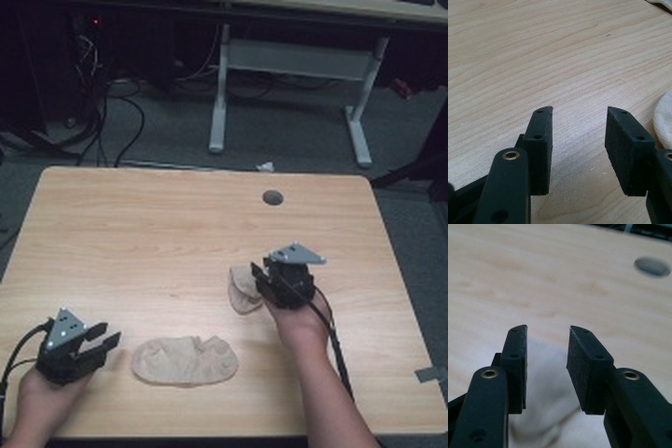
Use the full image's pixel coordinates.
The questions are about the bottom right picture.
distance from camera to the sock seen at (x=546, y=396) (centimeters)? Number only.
16.8
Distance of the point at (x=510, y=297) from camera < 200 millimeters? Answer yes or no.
no
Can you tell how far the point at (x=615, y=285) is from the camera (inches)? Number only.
10.7
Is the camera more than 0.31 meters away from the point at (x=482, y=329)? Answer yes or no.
no
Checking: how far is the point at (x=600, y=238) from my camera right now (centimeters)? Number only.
34.6
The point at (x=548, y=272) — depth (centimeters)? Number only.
27.4
